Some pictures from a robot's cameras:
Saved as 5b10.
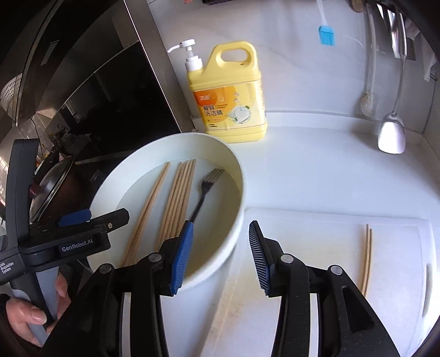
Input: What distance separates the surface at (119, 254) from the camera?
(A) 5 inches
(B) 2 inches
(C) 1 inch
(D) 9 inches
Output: D
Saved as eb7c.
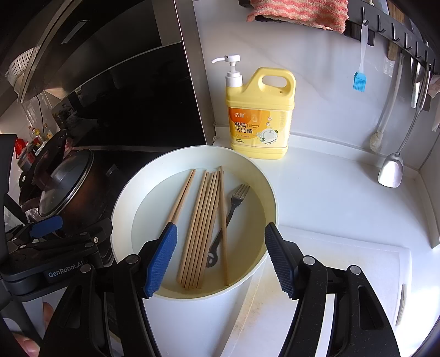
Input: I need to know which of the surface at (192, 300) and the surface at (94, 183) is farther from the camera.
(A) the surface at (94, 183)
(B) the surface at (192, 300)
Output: A
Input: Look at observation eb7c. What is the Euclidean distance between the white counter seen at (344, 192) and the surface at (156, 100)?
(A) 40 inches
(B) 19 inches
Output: B
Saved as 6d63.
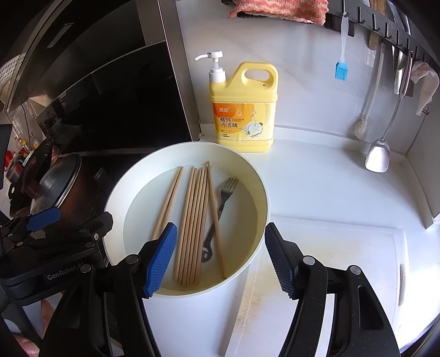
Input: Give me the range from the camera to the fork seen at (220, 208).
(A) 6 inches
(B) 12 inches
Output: B
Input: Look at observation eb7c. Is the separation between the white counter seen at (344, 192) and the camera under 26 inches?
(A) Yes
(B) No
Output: A
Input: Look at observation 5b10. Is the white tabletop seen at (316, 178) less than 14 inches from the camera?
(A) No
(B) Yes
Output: B
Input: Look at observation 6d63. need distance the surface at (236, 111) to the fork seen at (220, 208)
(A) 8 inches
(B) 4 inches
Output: A
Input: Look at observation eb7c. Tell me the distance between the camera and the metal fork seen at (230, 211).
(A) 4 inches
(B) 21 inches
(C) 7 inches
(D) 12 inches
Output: D
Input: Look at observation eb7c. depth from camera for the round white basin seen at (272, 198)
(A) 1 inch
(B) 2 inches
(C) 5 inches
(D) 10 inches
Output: D
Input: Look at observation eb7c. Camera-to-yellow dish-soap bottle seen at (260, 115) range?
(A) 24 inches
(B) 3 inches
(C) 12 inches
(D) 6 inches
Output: C
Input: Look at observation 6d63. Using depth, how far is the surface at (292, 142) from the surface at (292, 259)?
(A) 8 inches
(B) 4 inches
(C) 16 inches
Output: C
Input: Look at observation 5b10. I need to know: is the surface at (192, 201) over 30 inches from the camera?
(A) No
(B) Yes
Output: A
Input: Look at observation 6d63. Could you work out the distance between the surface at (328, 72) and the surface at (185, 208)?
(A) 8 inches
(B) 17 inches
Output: B
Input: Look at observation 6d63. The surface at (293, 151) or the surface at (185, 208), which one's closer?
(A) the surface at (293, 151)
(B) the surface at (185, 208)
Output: B
